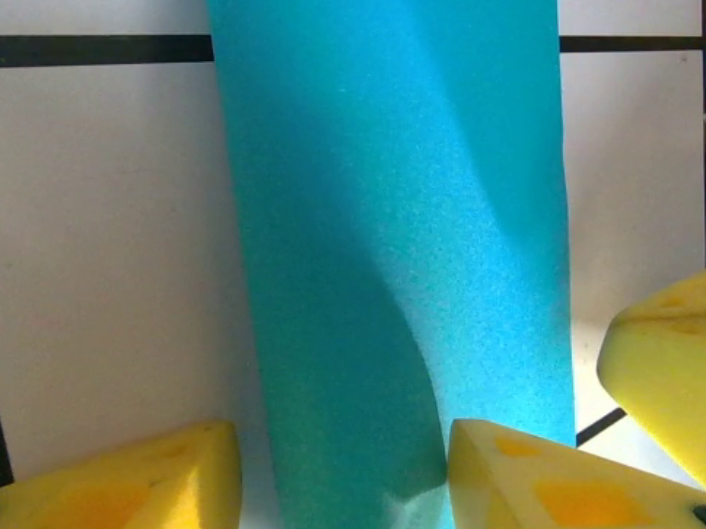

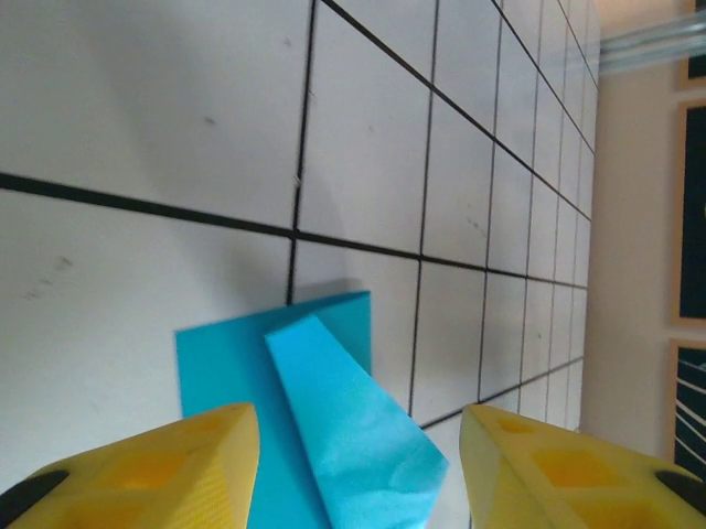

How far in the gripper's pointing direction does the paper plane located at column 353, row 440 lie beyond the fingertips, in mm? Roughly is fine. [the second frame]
Approximately 59 millimeters.
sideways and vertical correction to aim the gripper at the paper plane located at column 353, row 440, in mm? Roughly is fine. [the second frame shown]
1 millimeter to the left; 71 millimeters down.
